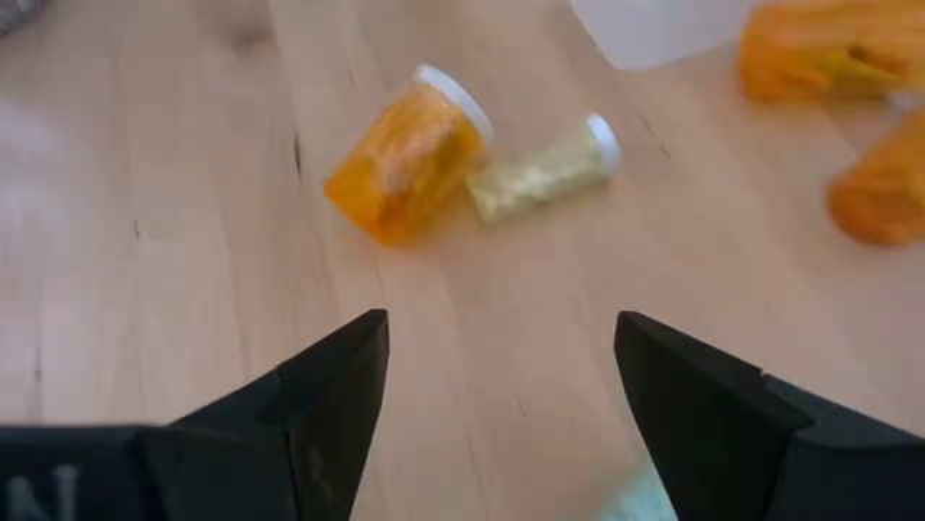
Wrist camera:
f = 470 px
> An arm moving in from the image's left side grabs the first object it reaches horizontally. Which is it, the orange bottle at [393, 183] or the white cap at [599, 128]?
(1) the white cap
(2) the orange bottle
(2) the orange bottle
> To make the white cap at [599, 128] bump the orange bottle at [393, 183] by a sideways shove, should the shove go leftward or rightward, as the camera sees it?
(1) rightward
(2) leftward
(2) leftward
